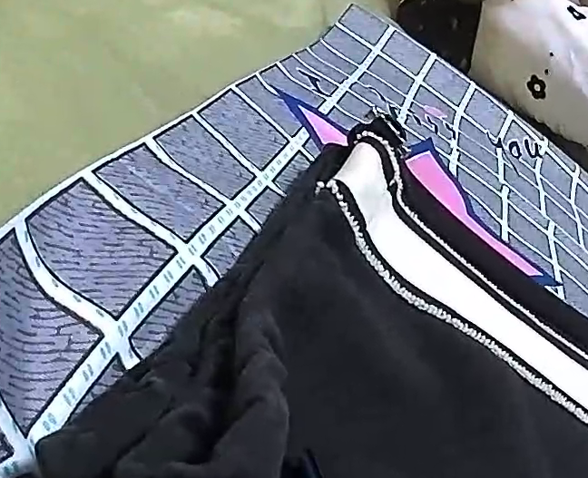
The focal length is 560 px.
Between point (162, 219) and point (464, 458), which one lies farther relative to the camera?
point (162, 219)

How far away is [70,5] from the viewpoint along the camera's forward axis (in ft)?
0.896

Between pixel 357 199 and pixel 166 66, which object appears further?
pixel 166 66

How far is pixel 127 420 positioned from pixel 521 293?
0.611 ft

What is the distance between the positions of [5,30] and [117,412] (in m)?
0.200

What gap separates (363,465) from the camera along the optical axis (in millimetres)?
130

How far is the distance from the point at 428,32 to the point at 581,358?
55.0cm

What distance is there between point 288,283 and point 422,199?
0.110 m

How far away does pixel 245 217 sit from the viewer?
195 millimetres

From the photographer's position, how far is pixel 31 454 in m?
0.092

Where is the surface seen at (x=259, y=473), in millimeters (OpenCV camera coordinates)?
(-5, 40, 90)

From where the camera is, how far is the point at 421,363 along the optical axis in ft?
0.524

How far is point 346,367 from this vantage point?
0.473ft

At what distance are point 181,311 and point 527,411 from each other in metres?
0.119

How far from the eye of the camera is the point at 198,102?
9.68 inches

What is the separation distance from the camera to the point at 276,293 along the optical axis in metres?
0.147

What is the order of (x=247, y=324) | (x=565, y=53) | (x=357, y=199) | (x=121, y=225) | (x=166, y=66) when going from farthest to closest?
1. (x=565, y=53)
2. (x=166, y=66)
3. (x=357, y=199)
4. (x=121, y=225)
5. (x=247, y=324)

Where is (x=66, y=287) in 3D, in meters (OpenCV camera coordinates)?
(-0.054, 0.011, 0.125)

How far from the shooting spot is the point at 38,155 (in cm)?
16.2

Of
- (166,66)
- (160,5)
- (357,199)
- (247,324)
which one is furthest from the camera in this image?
(160,5)

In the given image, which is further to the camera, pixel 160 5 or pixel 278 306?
pixel 160 5

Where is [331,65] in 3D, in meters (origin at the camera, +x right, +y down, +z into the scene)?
(0.030, -0.127, 0.397)

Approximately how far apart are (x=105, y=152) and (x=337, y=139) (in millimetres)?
145
